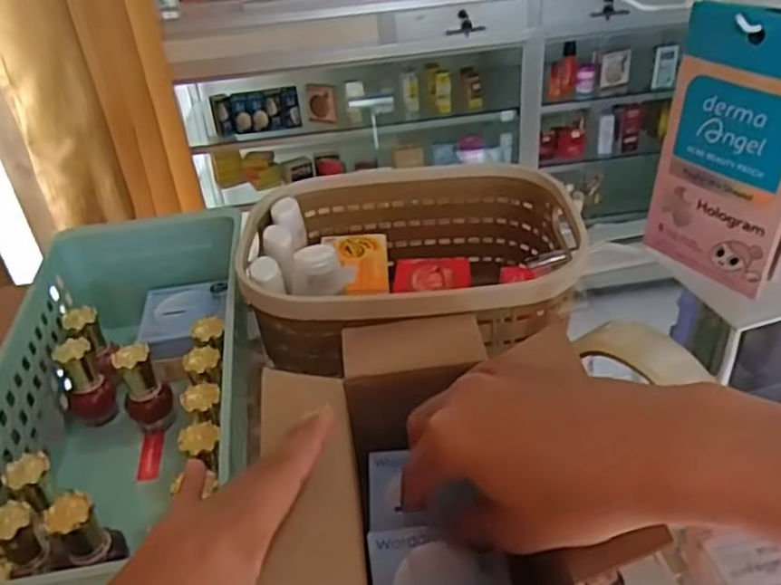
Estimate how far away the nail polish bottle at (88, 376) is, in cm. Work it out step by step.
Opposite edges: (73, 338), (100, 425)
Actual size ≈ 5.9 cm
Apparent size = sqrt((100 - 73)^2 + (425 - 338)^2) = 91 px
Focal length ≈ 670 px
Distance from the camera = focal length * actual size / apparent size = 670 * 5.9 / 91 = 43.4 cm
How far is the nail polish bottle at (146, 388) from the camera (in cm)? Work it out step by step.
Opposite edges: (135, 342), (162, 431)
Actual size ≈ 5.9 cm
Apparent size = sqrt((162 - 135)^2 + (431 - 342)^2) = 93 px
Distance from the camera = focal length * actual size / apparent size = 670 * 5.9 / 93 = 42.5 cm
